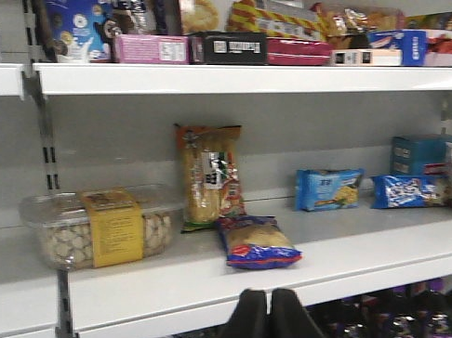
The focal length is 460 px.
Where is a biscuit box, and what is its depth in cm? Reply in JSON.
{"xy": [417, 153], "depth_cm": 102.1}
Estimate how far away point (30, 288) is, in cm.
62.9
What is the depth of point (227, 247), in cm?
71.3
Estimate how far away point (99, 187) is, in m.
0.845
